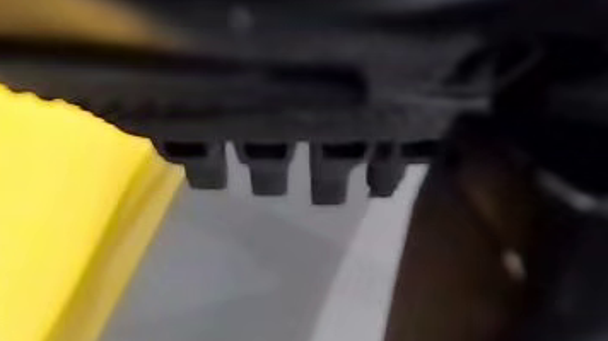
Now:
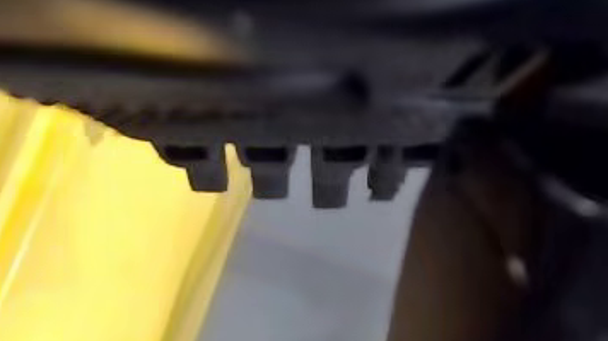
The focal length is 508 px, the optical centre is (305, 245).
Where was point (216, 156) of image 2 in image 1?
on the gripper
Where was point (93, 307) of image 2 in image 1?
[2, 184]
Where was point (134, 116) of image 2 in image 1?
on the gripper
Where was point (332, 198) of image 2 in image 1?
on the gripper
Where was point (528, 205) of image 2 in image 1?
on the gripper
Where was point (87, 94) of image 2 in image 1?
on the gripper
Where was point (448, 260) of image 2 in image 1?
on the gripper
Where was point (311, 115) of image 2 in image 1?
on the gripper
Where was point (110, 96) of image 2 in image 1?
on the gripper
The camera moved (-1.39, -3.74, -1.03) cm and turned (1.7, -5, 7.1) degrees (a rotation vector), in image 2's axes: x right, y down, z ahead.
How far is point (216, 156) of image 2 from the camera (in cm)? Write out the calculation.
Same point in image 1: it moves with the camera, so can't triangulate
Depth by eye: about 10.7 cm
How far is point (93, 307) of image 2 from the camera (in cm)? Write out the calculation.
Same point in image 1: (2, 184)
Lens distortion: small
With the camera's turn undone = (2, 184) rotated by (-1.7, 5, -7.1) degrees = (56, 235)
Parallax in y = 235 - 307 = -72 px
Pixels from centre = 235 - 245 = -10 px
Depth = (focal length * move down - pixels from centre * move ahead) / parallax = (508 * (-3.74) - (-10) * (-1.03)) / (-72) = (-1899.92 - 10.3) / (-72) = -1910.22 / (-72) = 26.5 cm
